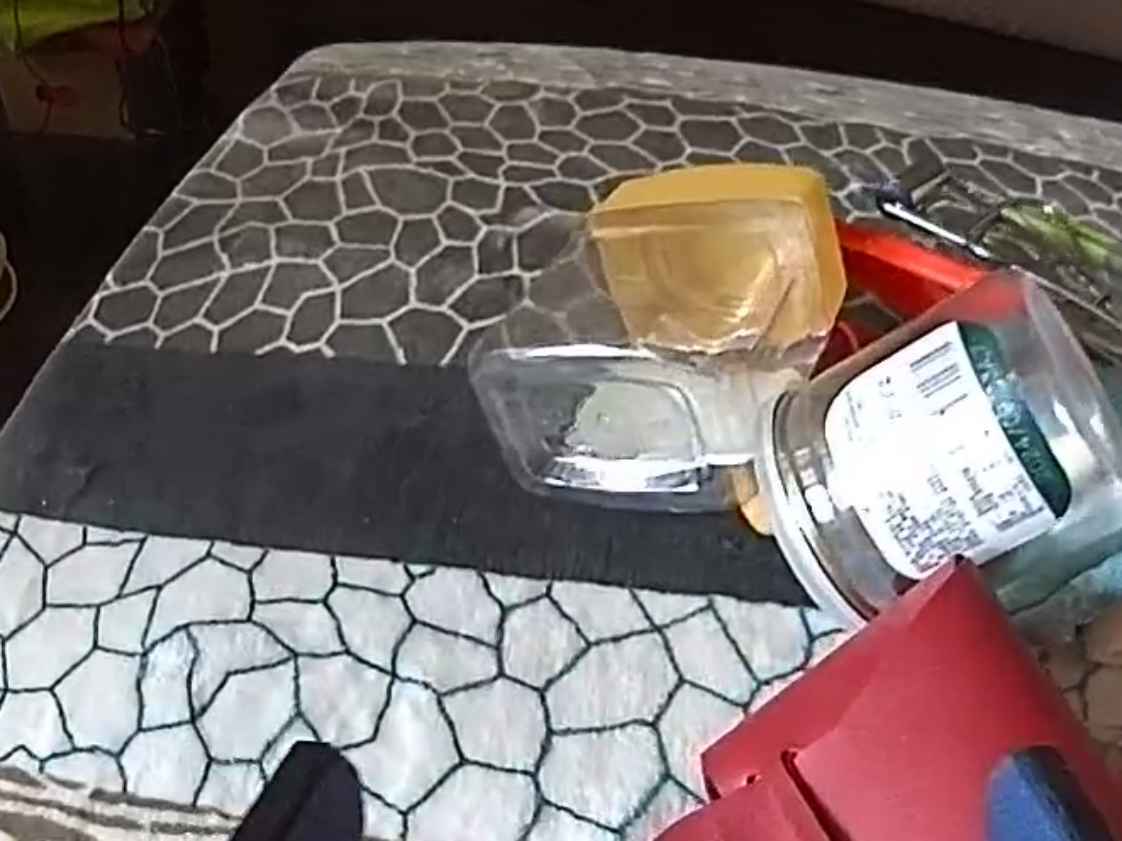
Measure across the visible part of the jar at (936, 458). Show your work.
Actual size ≈ 8.7 cm
Edges: (871, 347), (1026, 610)
Apparent size = √((1026 − 871)² + (610 − 347)²) = 305 px
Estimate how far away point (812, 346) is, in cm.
35.5
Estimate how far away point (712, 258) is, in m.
0.323
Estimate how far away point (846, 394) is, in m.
0.280
